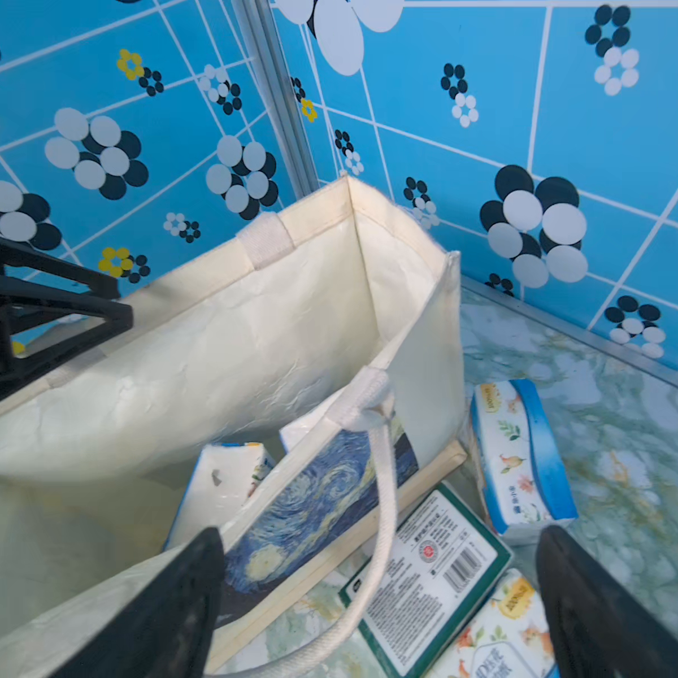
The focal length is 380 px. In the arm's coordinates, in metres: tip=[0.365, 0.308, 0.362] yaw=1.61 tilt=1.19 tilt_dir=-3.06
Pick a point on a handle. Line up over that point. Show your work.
Handle: at (386, 487)
Going straight down, the gripper lands at: (414, 646)
Gap right in the image ≈ -0.007 m
Gap up in the image ≈ 0.063 m
Image right, in the arm's axes = (cos(yaw), sin(yaw)) = (cos(1.61), sin(1.61)) = (-0.039, 0.999)
Image up, in the arm's axes = (-sin(yaw), cos(yaw)) = (-0.999, -0.039)
Move = gap right * image right + gap up * image up = -0.007 * (-0.039, 0.999) + 0.063 * (-0.999, -0.039) = (-0.063, -0.009) m
Target = tip + move = (0.365, 0.308) + (-0.063, -0.009) = (0.302, 0.299) m
Distance to move = sqrt((-0.063)^2 + (-0.009)^2) = 0.064 m
Already lined up (within 0.02 m)? 0.064 >= 0.02, so no
